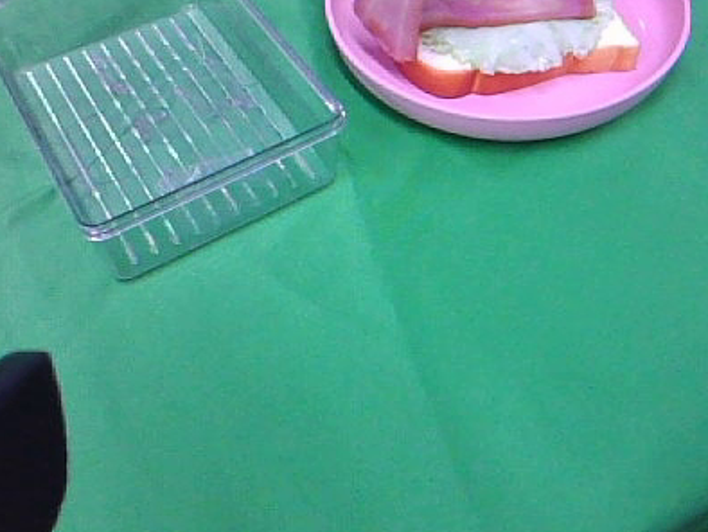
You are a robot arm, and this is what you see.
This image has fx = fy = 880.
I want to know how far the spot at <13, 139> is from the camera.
around 48.9 centimetres
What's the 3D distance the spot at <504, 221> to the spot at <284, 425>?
around 14.9 centimetres
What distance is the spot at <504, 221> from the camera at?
around 44.5 centimetres
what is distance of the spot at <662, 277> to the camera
around 42.3 centimetres
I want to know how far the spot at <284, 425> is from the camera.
around 38.8 centimetres
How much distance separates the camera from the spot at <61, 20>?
around 51.3 centimetres
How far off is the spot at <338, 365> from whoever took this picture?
around 40.3 centimetres
